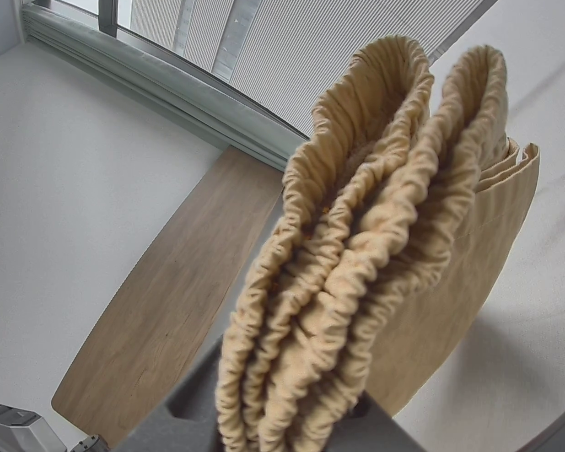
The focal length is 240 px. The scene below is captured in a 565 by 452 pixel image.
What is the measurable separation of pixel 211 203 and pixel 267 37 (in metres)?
0.817

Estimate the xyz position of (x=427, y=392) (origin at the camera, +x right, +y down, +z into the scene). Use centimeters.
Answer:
(16.6, 19.0, 21.7)

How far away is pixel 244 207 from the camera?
115.7 centimetres

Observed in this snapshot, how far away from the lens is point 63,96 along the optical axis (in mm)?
966

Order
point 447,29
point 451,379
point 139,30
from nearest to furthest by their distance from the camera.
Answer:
1. point 451,379
2. point 447,29
3. point 139,30

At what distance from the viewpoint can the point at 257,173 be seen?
1267 millimetres

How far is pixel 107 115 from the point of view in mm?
1075

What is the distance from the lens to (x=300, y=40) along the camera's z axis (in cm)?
84.2

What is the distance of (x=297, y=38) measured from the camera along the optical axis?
838mm

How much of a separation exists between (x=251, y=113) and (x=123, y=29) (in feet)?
3.454

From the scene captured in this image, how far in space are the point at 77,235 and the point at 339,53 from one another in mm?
1381

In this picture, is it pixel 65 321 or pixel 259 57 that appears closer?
pixel 65 321

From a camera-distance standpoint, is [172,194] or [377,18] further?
[172,194]

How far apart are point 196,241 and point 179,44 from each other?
3.547 feet

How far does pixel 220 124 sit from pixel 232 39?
43.6 cm

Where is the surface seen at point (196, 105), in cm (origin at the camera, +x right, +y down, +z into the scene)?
(-43.6, -61.0, 107.3)

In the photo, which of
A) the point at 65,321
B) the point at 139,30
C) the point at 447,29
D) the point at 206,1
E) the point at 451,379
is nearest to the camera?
the point at 451,379

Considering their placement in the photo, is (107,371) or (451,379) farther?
(107,371)

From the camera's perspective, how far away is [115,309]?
779 millimetres

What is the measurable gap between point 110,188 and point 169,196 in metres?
0.296

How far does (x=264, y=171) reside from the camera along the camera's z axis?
1.290 m

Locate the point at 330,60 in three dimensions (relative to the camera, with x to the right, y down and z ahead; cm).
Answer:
(21.5, -70.1, 87.1)

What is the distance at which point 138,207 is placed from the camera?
1.003 meters
